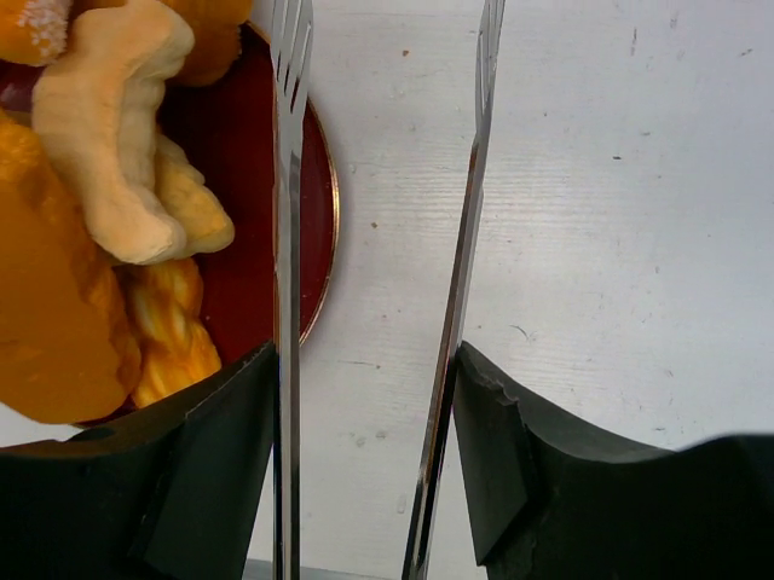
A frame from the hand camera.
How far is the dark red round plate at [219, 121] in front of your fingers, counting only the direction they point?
About 8.3 in

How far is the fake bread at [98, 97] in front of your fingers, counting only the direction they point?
About 4.9 in

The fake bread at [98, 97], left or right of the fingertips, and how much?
Left: 5.0 in

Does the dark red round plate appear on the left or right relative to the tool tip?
Left

